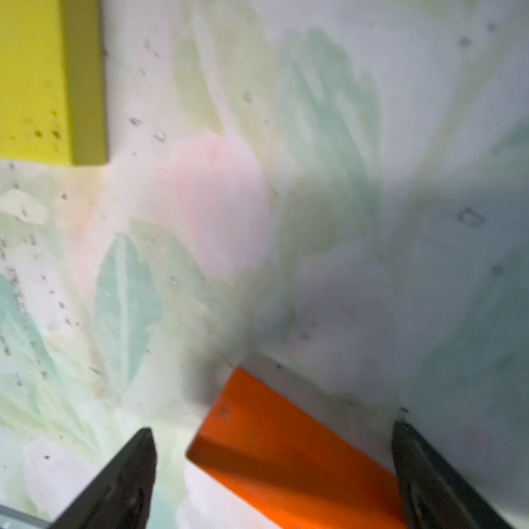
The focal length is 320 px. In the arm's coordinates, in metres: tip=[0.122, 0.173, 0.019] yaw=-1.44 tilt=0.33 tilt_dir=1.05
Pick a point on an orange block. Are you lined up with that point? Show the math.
Orange block: pixel (297, 473)
Going straight down, the gripper lands at: (265, 435)
Error right in the image ≈ 0.010 m
Error up in the image ≈ -0.006 m
Image right, in the arm's axes = (cos(yaw), sin(yaw)) = (cos(-1.44), sin(-1.44)) = (0.130, -0.991)
Image up, in the arm's axes = (-sin(yaw), cos(yaw)) = (0.991, 0.130)
Move = error right × image right + error up × image up = 0.010 × (0.130, -0.991) + (-0.006) × (0.991, 0.130) = (-0.005, -0.011) m
Target = tip + move = (0.122, 0.173) + (-0.005, -0.011) = (0.117, 0.162) m
Distance to move = √((-0.005)² + (-0.011)²) = 0.012 m
Lined up (within 0.02 m)? 0.012 < 0.02, so yes
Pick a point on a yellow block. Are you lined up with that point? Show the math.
Yellow block: pixel (32, 6)
Going straight down, the gripper lands at: (265, 435)
Error right in the image ≈ -0.056 m
Error up in the image ≈ 0.107 m
Image right, in the arm's axes = (cos(yaw), sin(yaw)) = (cos(-1.44), sin(-1.44)) = (0.130, -0.991)
Image up, in the arm's axes = (-sin(yaw), cos(yaw)) = (0.991, 0.130)
Move = error right × image right + error up × image up = -0.056 × (0.130, -0.991) + 0.107 × (0.991, 0.130) = (0.099, 0.069) m
Target = tip + move = (0.122, 0.173) + (0.099, 0.069) = (0.221, 0.242) m
Distance to move = √(0.099² + 0.069²) = 0.121 m
Lined up (within 0.02 m)? 0.121 ≥ 0.02, so no
